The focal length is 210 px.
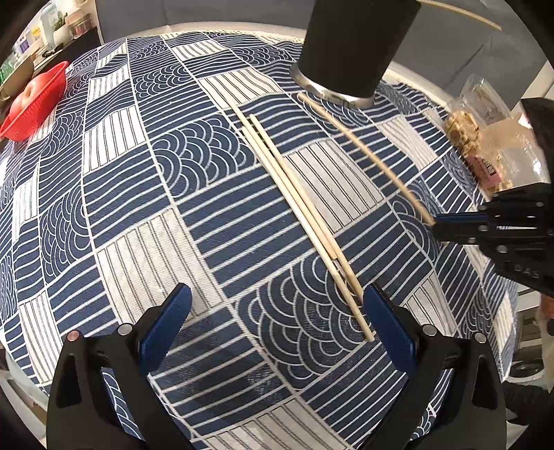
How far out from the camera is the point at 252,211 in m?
0.143

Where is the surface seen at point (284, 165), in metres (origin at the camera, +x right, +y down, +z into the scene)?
(0.006, -0.045, 0.158)

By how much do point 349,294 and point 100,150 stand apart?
246 millimetres

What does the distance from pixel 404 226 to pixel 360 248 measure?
0.053 meters

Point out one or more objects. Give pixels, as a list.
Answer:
- cup [353,45]
- apple [29,97]

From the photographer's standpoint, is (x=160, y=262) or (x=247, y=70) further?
(x=247, y=70)

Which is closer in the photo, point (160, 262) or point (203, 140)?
point (160, 262)

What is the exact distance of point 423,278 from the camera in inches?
5.67

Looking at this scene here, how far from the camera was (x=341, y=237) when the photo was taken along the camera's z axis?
0.479ft

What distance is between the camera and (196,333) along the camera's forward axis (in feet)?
0.358

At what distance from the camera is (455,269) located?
15.3cm

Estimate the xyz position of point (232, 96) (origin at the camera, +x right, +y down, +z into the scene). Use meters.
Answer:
(-0.045, -0.132, 0.186)

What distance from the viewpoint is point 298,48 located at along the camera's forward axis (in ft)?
0.849

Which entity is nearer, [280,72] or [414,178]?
[414,178]

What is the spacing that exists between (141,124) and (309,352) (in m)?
0.236

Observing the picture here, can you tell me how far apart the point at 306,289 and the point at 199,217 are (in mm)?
84

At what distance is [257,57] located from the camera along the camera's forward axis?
22.9 cm

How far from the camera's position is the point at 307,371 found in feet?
0.359
